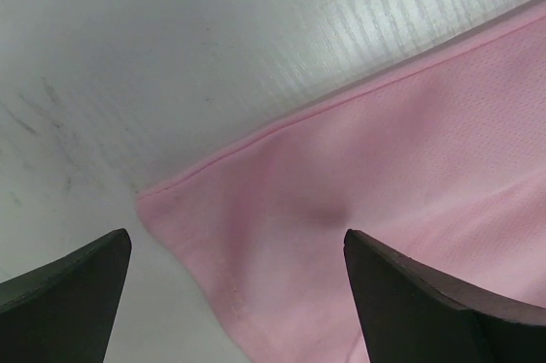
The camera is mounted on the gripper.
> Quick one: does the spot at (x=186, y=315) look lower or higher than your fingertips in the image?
lower
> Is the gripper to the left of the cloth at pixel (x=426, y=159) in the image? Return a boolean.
true
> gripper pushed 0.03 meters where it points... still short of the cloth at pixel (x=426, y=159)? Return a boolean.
false
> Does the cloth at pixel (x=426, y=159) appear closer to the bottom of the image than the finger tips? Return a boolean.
false
